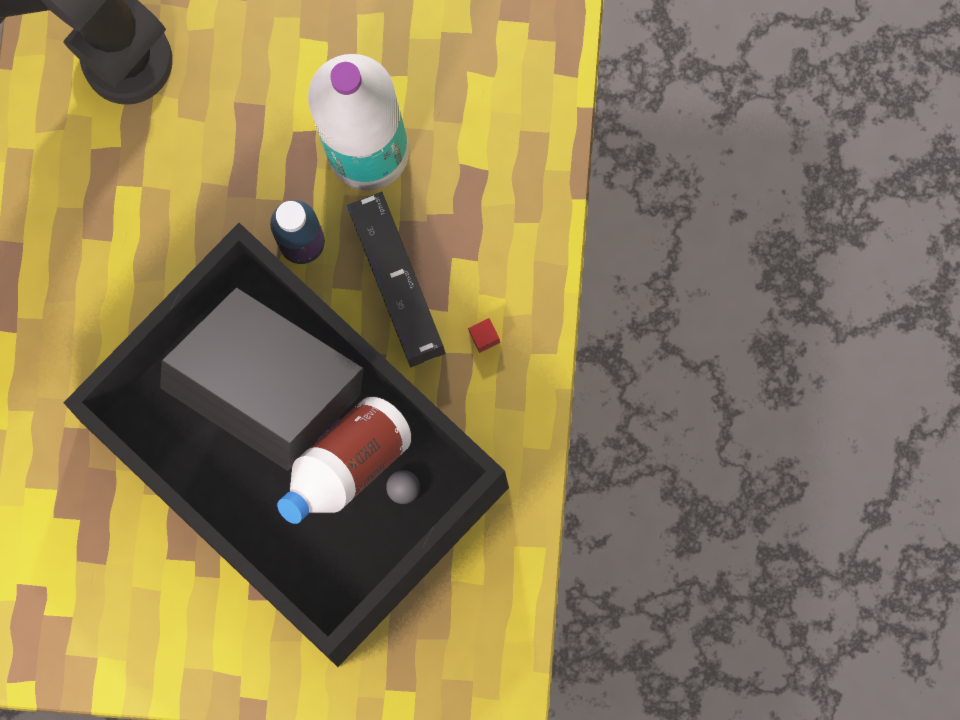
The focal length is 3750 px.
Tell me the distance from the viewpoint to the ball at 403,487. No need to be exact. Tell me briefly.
The depth is 3.9 m.
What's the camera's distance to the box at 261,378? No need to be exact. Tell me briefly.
The camera is 3.8 m from the box at 261,378.
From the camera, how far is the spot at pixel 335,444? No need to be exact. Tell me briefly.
The camera is 3.8 m from the spot at pixel 335,444.
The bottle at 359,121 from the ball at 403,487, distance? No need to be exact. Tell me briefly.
0.4 m or so.
